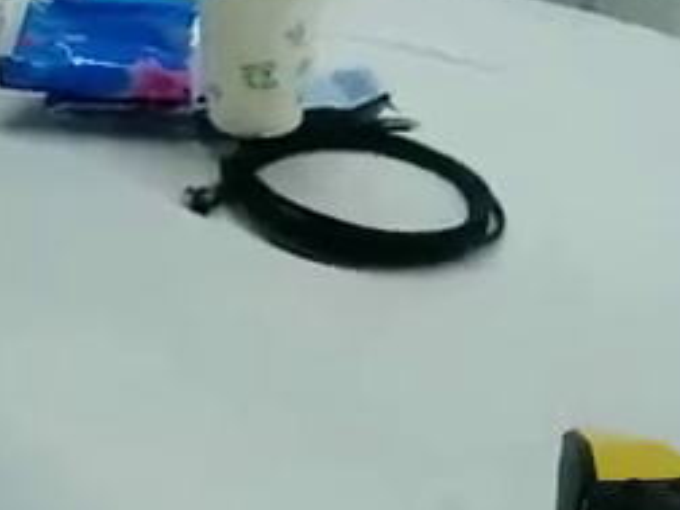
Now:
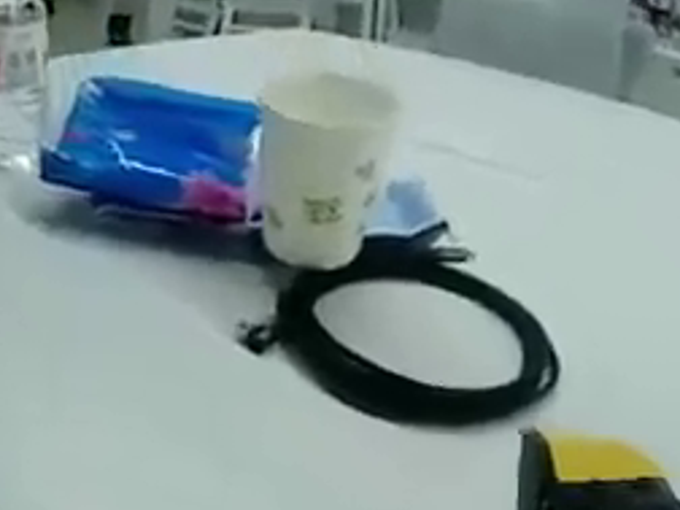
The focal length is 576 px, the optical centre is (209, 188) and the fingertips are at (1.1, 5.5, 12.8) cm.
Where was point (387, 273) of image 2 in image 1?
[334, 145]
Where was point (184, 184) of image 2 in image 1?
[131, 73]
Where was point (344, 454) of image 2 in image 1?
[291, 303]
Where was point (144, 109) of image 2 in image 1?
[93, 12]
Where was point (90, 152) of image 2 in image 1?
[42, 53]
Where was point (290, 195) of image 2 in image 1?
[227, 66]
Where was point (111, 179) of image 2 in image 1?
[63, 76]
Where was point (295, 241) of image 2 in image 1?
[235, 109]
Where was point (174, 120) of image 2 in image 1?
[121, 19]
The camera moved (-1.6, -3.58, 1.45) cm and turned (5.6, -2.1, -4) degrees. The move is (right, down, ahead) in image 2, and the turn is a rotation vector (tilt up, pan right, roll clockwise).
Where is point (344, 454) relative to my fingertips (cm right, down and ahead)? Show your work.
Match in image 1: (291, 303)
Lens distortion: too large to triangulate
Depth by eye ≈ 19.7 cm
Right of the camera ≈ 5.1 cm
Down from the camera ≈ 10.1 cm
Offset = (right, down, depth) - fingertips = (5.1, 10.1, 19.7) - (1.1, 5.5, 12.8) = (4.0, 4.6, 6.9) cm
Would closing now pinch that exact spot? no
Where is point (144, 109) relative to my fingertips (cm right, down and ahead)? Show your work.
Match in image 1: (93, 12)
Lens distortion: too large to triangulate
Depth by eye ≈ 37.0 cm
Right of the camera = (x - centre x) · depth / focal length = (144 - 209) · 37.0 / 576 = -4.2 cm
Down from the camera = (y - centre y) · depth / focal length = (109 - 188) · 37.0 / 576 = -5.1 cm
Offset = (right, down, depth) - fingertips = (-4.2, -5.1, 37.0) - (1.1, 5.5, 12.8) = (-5.3, -10.6, 24.2) cm
Would closing now pinch that exact spot? no
